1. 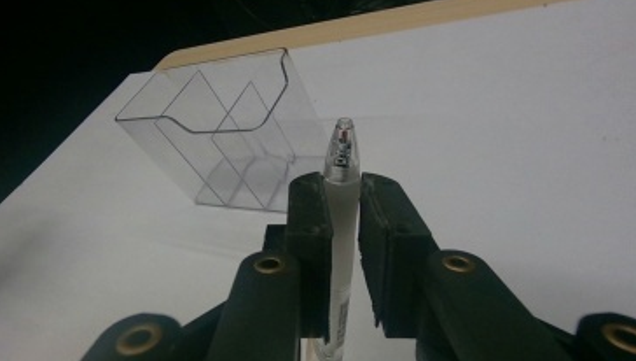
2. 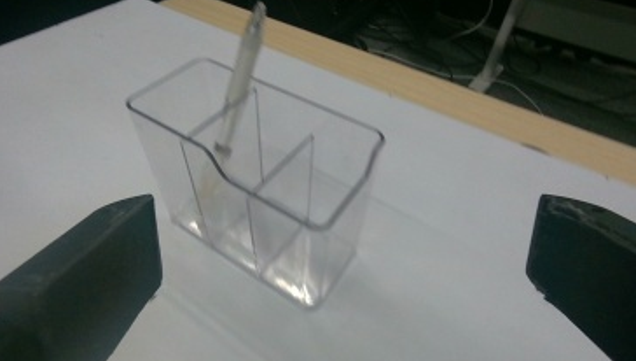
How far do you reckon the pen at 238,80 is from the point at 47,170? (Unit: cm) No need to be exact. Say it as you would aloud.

Twenty centimetres.

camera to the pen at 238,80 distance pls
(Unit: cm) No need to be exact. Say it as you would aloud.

Twenty-two centimetres.

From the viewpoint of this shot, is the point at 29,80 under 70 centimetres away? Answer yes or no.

Yes.

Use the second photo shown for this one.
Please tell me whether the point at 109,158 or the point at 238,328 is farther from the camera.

The point at 109,158.

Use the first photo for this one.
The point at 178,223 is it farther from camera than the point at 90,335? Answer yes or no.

Yes.

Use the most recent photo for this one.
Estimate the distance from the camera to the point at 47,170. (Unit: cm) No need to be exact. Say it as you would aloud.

Thirty centimetres.

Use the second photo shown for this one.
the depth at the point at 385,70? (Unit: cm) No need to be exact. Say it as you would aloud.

Forty-seven centimetres.

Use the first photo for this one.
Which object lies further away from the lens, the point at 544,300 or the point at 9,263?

The point at 9,263.

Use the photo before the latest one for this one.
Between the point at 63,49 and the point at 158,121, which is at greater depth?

The point at 63,49.

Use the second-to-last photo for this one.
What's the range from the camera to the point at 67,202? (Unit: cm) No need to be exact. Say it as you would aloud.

Forty-three centimetres.

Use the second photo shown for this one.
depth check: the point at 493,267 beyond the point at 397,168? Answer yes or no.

No.

